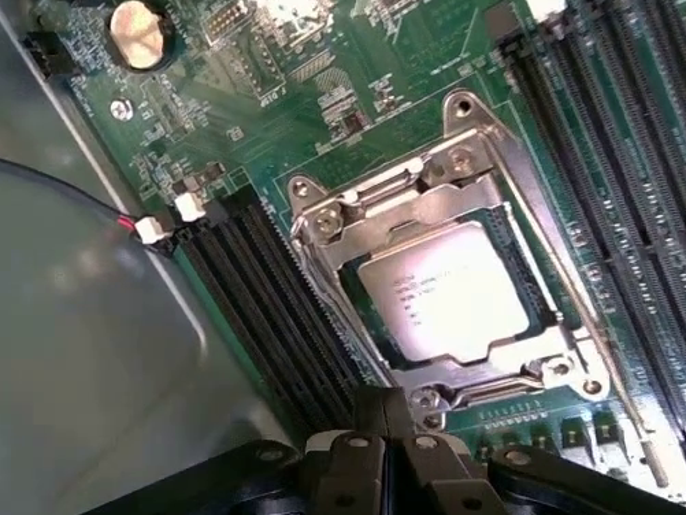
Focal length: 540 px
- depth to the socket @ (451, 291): 16cm
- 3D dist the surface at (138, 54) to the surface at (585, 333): 16cm
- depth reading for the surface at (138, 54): 17cm
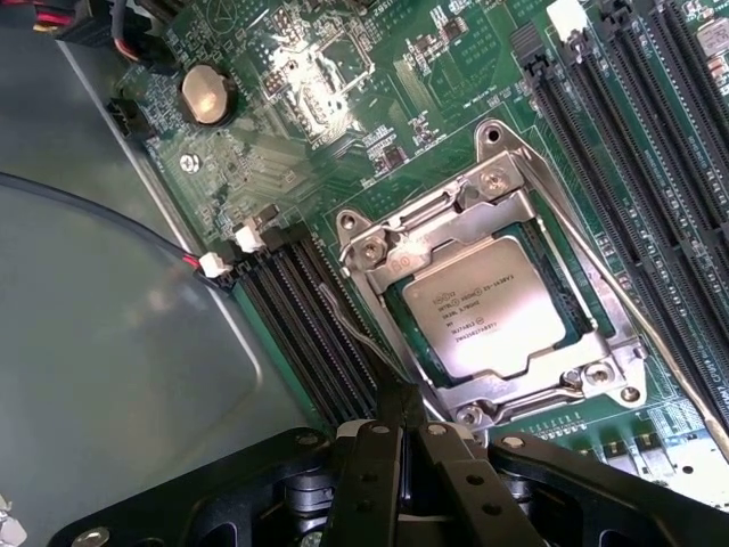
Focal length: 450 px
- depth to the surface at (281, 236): 15cm
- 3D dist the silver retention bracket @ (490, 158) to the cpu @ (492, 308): 5cm
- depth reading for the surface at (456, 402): 16cm
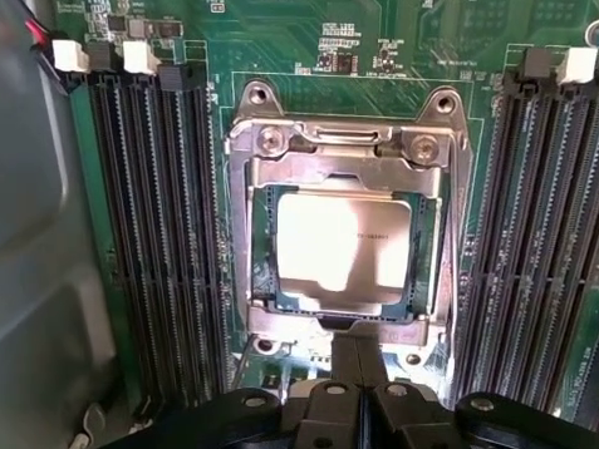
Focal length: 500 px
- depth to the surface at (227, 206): 17cm
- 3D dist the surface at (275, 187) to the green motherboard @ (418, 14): 7cm
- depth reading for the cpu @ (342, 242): 16cm
